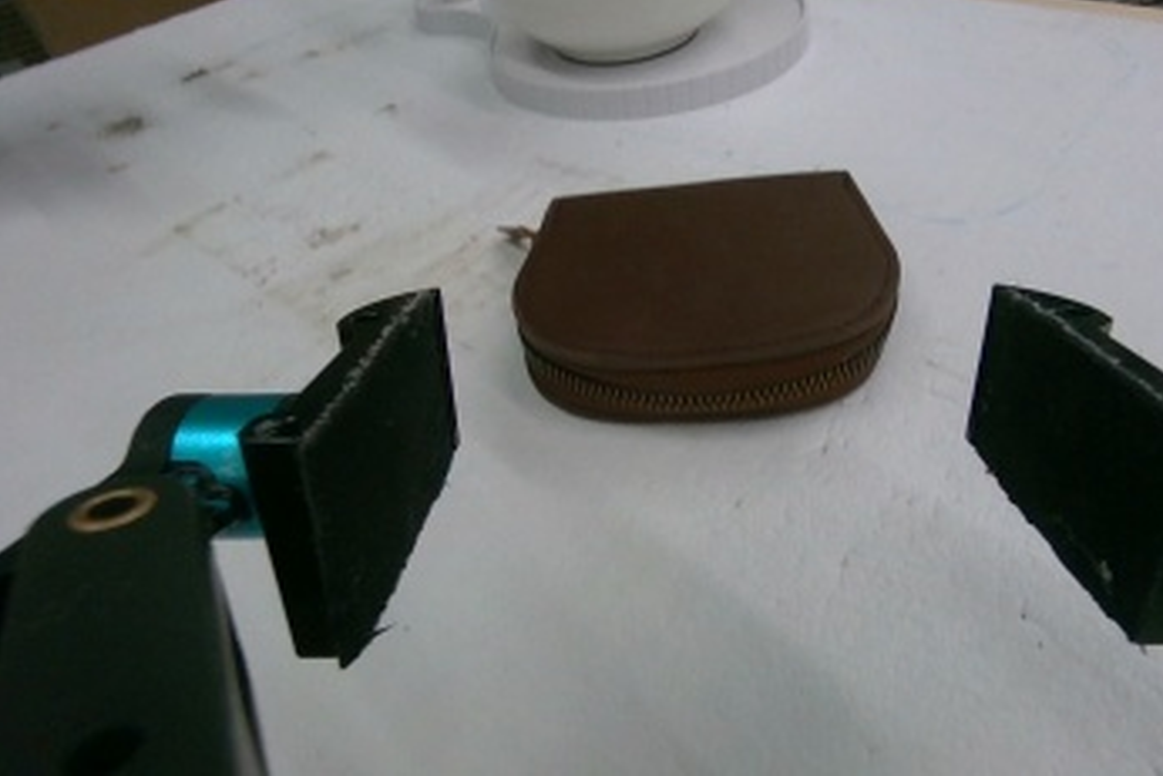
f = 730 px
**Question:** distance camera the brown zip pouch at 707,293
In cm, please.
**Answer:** It's 19.2 cm away.

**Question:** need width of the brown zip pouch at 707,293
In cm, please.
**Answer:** I'd put it at 10.0 cm.

